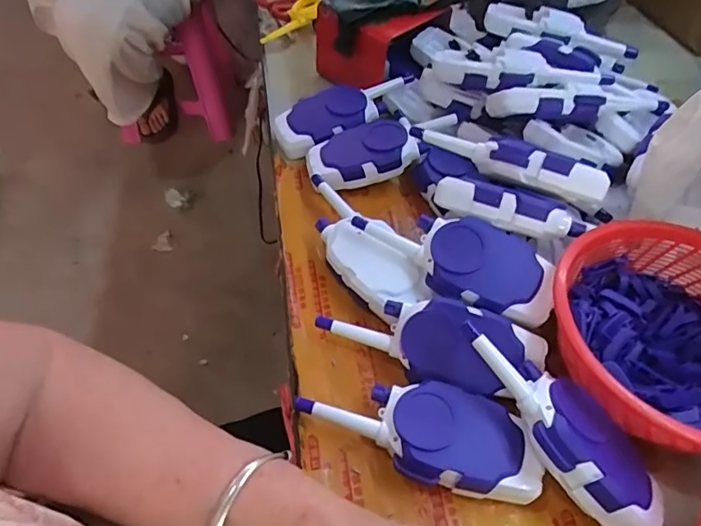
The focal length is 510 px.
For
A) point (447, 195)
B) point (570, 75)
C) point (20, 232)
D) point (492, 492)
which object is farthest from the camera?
point (20, 232)

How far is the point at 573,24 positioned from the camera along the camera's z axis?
562mm

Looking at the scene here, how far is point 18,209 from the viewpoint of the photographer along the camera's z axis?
4.768 feet

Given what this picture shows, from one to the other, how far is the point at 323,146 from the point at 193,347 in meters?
0.80

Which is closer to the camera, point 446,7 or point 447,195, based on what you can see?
point 447,195

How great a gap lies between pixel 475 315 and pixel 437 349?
37 mm

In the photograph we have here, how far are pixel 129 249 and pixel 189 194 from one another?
241 mm

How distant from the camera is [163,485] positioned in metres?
0.27

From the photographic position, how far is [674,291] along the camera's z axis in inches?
16.48

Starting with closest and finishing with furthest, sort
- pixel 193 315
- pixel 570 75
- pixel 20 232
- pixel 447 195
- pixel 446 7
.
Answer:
pixel 447 195 → pixel 570 75 → pixel 446 7 → pixel 193 315 → pixel 20 232

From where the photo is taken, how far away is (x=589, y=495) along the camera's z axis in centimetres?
30.8

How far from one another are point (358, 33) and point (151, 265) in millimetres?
950

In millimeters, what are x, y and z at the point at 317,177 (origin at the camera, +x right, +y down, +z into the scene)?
(-31, -82, 485)

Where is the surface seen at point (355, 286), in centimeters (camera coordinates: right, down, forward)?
(0.4, 2.0, 42.2)

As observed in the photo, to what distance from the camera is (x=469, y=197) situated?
41.3cm

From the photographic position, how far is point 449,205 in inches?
16.55

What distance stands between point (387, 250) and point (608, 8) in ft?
1.75

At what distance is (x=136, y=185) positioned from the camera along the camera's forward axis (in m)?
1.44

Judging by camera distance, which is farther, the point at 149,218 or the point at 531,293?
the point at 149,218

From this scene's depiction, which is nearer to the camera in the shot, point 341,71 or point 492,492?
point 492,492

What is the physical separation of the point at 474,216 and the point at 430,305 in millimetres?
88

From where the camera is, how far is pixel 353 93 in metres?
0.55

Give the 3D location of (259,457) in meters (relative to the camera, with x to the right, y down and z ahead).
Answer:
(-0.051, 0.109, 0.282)
